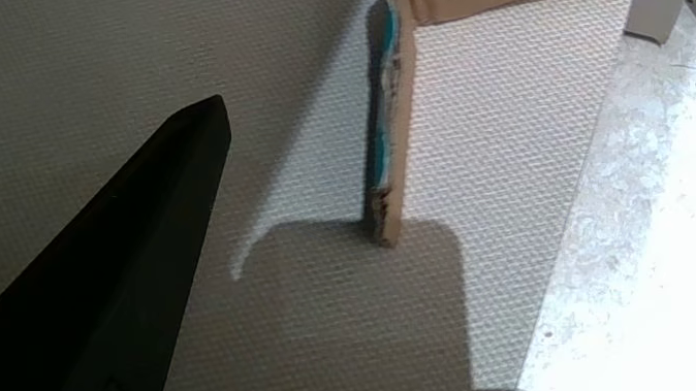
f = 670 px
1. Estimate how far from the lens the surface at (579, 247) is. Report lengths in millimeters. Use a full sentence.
From the viewpoint of this photo, the surface at (579, 247) is 560 millimetres away.
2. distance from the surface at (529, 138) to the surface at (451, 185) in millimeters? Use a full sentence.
The 3D distance between the surface at (529, 138) and the surface at (451, 185) comes to 21 millimetres.
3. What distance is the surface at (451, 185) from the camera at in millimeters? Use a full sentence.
In camera coordinates, the surface at (451, 185) has a depth of 147 millimetres.
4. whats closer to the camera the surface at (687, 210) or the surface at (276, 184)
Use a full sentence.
Of the surface at (687, 210) and the surface at (276, 184), the lower depth value goes to the surface at (276, 184).
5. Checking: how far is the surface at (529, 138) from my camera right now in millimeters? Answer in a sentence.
The camera's distance to the surface at (529, 138) comes out to 148 millimetres.
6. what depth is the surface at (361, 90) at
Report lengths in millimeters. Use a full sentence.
The image puts the surface at (361, 90) at a depth of 161 millimetres.
